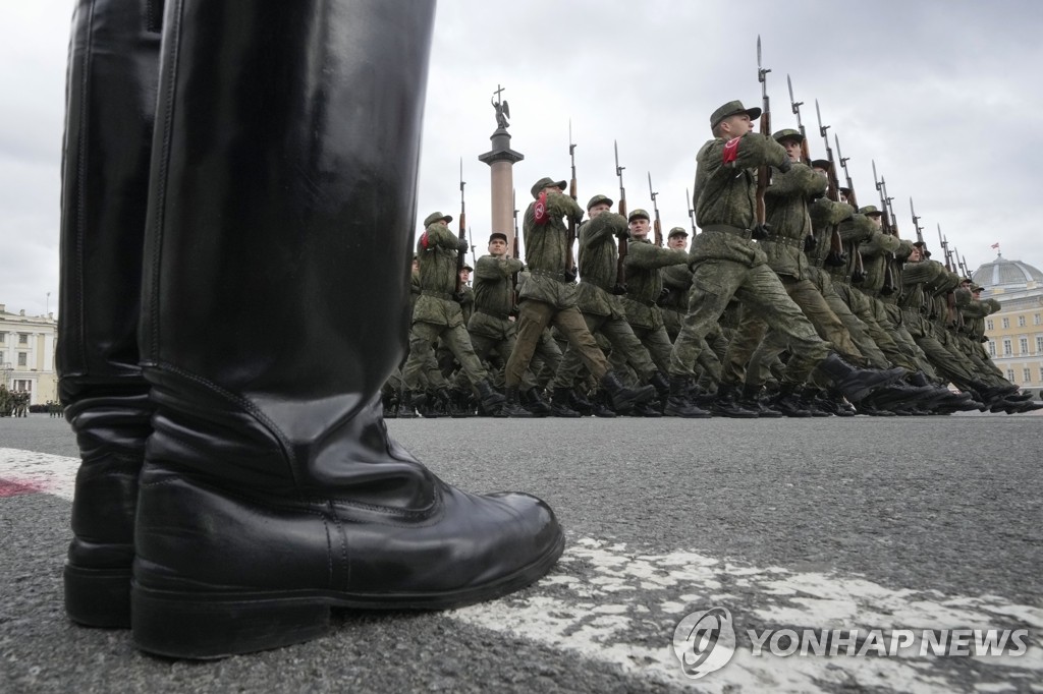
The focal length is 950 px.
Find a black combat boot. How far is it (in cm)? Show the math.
Pixel: (857, 378)
Opposite edges: (818, 367), (903, 376)
Size in pixels = √((903 − 818)² + (376 − 367)²) = 85 px
Real size ≈ 42.5 cm
Depth = focal length × real size / size in pixels = 950 × 42.5 / 85 = 475.0 cm
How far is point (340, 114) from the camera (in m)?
1.666
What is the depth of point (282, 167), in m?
1.648
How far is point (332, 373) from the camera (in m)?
1.670
